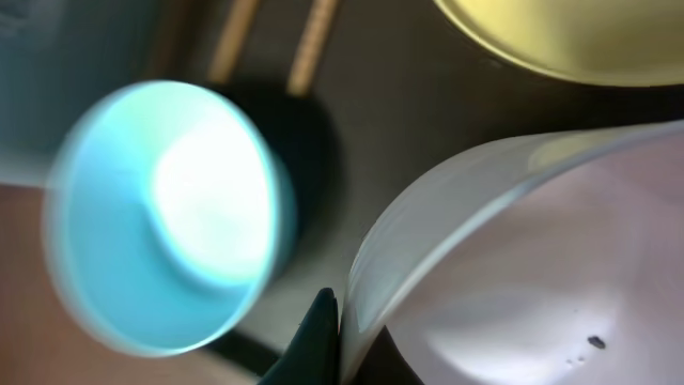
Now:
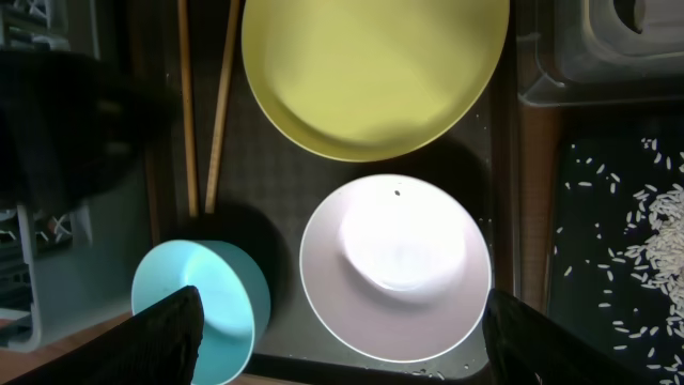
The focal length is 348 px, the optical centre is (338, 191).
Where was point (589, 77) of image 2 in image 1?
out of view
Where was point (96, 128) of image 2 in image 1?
moved
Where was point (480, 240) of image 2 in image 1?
out of view
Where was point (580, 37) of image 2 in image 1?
out of view
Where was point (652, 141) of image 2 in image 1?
out of view
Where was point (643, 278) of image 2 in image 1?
out of view
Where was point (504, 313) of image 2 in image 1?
on the gripper
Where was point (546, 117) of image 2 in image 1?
out of view
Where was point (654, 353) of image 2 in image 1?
out of view
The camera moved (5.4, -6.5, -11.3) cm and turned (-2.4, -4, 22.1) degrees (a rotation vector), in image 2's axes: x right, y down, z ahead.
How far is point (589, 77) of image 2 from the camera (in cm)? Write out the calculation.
Match in image 1: out of view, so can't triangulate
Estimated depth ≈ 21.0 cm
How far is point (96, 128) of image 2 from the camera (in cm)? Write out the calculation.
Match in image 1: it moved, so can't triangulate
Estimated depth ≈ 15.9 cm
